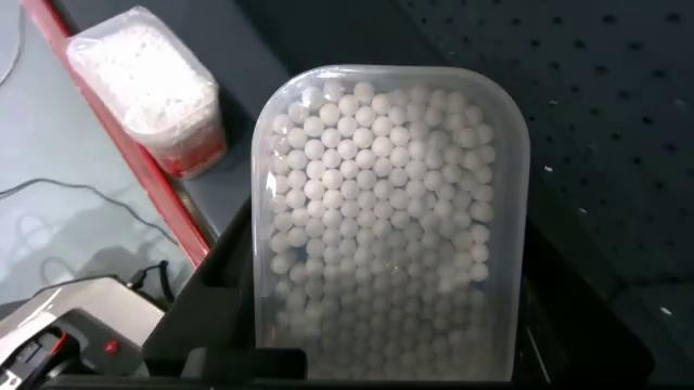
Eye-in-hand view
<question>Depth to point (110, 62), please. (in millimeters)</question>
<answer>223 mm</answer>
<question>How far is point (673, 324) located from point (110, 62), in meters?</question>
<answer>0.519 m</answer>
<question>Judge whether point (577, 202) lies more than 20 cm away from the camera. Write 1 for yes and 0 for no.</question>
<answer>1</answer>
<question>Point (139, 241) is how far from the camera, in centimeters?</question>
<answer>110.1 cm</answer>
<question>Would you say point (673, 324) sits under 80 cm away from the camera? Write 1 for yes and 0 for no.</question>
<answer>1</answer>
